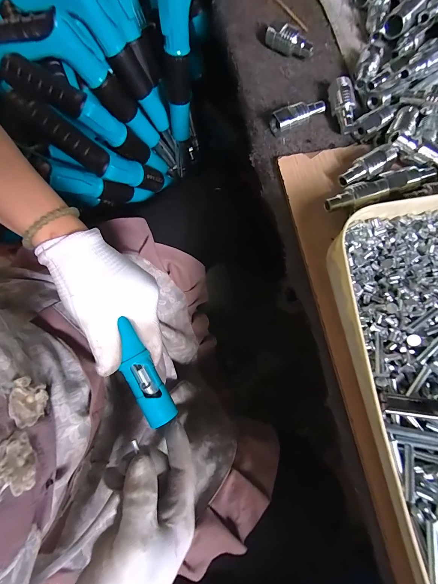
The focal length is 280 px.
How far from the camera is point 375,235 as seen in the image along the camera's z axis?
207mm

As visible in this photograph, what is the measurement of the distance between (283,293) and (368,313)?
588 mm

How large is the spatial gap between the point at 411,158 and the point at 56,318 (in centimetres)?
38.3

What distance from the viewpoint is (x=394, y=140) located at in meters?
0.24

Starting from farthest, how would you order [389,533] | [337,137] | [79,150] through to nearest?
[79,150]
[337,137]
[389,533]

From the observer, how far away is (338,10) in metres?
0.32

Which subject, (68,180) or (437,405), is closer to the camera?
(437,405)

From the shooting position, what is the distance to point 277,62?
30.2 centimetres

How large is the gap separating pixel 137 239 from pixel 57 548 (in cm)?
34.8

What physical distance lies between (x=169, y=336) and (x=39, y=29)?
1.335 feet

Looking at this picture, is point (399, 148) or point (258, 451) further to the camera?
point (258, 451)

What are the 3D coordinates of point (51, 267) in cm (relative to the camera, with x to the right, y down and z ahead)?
(-13.3, -2.0, 22.6)

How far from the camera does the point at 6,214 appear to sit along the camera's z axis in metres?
0.23

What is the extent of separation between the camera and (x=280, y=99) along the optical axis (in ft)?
0.95

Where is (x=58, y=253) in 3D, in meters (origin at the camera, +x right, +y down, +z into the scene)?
(-0.126, -0.031, 0.224)

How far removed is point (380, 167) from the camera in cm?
24.8

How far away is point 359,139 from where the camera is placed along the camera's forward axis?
0.898 feet

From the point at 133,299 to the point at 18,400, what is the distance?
106 millimetres

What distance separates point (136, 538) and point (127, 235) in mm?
331

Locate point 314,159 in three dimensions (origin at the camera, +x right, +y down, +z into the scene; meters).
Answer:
(0.090, -0.124, 0.266)

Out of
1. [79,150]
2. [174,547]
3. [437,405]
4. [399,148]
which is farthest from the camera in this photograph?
[79,150]

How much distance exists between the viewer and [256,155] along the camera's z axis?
0.28m

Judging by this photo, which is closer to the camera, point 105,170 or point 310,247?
point 310,247
